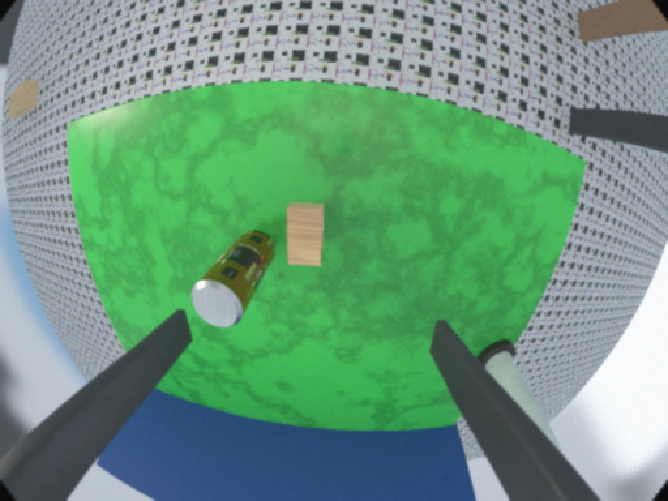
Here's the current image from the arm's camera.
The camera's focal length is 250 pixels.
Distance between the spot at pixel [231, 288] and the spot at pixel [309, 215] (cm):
12.1 centimeters
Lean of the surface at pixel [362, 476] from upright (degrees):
0 degrees
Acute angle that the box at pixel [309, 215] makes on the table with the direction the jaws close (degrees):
89 degrees
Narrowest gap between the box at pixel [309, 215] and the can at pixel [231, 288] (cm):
2.1 centimeters
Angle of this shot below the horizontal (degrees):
65 degrees
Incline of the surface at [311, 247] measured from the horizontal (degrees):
0 degrees
